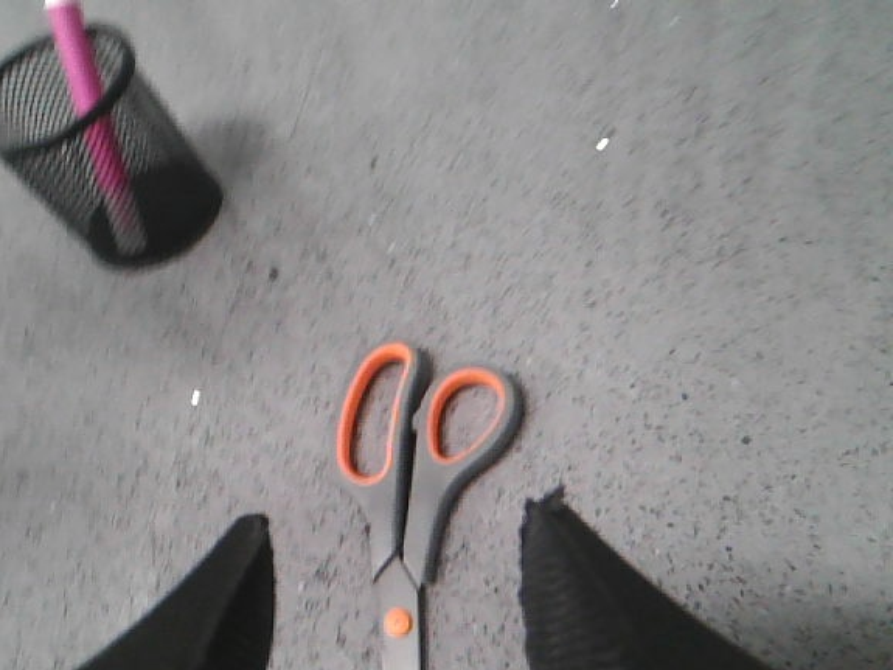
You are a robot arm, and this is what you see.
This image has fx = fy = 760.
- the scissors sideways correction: 0.4 cm to the right
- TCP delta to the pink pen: 14.0 cm to the left, 7.7 cm up and 26.6 cm forward
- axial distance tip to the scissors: 16.5 cm
